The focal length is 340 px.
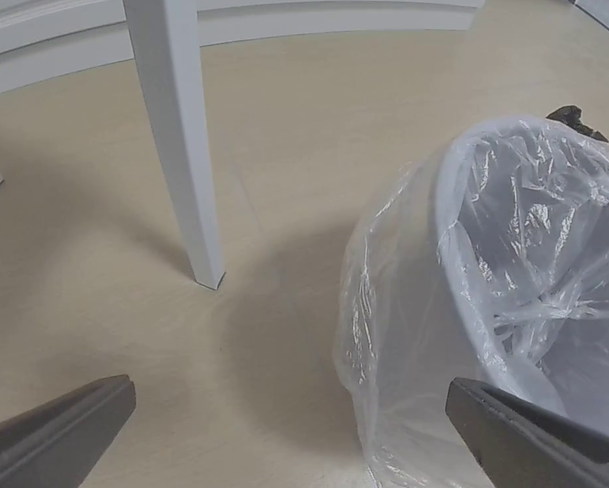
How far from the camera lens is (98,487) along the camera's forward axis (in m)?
0.248

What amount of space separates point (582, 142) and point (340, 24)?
2.178 feet

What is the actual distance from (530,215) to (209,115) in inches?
18.29

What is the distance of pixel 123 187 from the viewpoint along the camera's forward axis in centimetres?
41.6

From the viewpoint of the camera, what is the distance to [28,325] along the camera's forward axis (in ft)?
1.006

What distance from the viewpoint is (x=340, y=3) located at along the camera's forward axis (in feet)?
2.100

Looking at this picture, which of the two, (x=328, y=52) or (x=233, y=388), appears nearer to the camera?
(x=233, y=388)

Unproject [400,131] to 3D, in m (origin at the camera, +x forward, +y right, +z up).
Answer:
(0.547, 0.163, 0.188)

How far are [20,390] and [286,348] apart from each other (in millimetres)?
285

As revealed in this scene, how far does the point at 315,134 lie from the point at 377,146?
0.101 m

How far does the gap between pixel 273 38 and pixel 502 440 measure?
77.1cm

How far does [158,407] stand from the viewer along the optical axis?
0.974ft

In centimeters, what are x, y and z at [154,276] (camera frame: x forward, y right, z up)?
(36.3, -16.7, -3.8)

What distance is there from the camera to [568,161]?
0.204m

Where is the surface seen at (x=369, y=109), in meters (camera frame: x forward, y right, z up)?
(0.567, 0.115, 0.234)

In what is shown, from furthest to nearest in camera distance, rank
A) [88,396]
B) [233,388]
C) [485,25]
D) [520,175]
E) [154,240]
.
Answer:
[485,25] > [154,240] > [233,388] > [520,175] > [88,396]

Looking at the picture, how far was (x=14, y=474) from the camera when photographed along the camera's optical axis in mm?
42

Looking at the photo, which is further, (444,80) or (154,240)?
(444,80)

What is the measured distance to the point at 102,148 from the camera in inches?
17.51

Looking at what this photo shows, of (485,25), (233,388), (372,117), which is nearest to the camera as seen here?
(233,388)

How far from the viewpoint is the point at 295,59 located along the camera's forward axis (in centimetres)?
62.2

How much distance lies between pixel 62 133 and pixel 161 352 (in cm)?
39.2

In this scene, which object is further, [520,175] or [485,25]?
[485,25]
